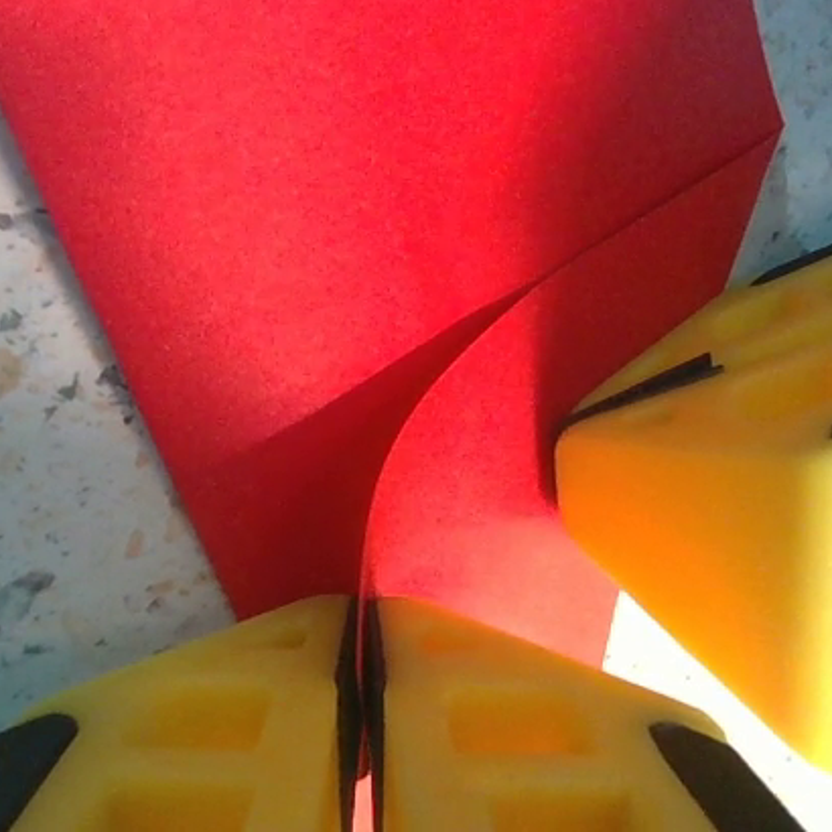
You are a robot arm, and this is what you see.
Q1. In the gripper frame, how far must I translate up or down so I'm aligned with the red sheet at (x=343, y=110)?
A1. up: 5.7 cm

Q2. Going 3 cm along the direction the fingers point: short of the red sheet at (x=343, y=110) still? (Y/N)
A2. N

